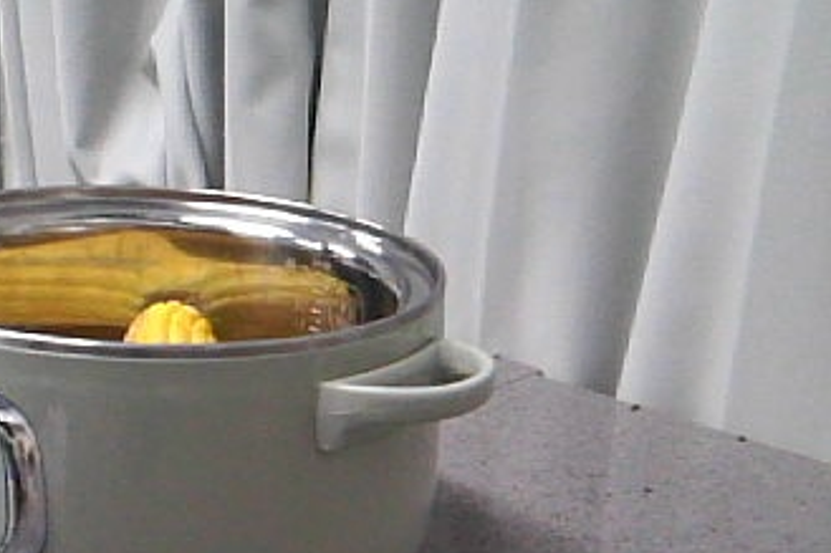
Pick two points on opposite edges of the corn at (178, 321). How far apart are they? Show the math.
Real size: about 3.4 cm
Opposite edges: (132, 321), (208, 321)
Size in pixels = 208 - 132 = 76 px
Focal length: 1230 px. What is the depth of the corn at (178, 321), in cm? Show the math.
Distance = focal length * real size / size in pixels = 1230 * 3.4 / 76 = 55.0 cm
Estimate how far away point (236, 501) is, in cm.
40.4
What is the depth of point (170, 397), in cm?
38.7
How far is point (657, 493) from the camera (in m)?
0.63
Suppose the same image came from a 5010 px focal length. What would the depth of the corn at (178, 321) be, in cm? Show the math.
Distance = focal length * real size / size in pixels = 5010 * 3.4 / 76 = 224.1 cm
